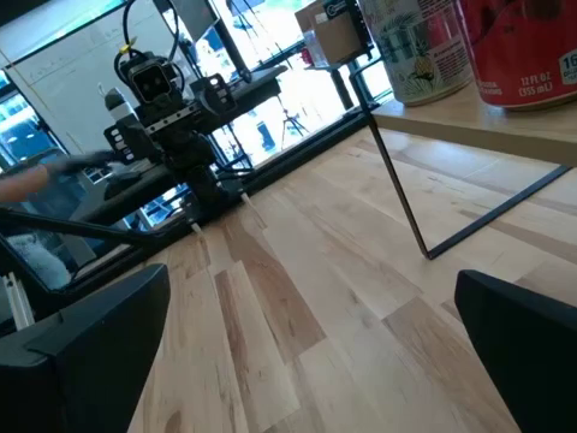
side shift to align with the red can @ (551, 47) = Right 0.10 metres
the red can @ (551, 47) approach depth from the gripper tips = 0.08 metres
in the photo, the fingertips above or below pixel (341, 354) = Above
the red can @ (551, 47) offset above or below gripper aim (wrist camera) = Up 0.07 metres
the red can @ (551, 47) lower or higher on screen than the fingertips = Higher
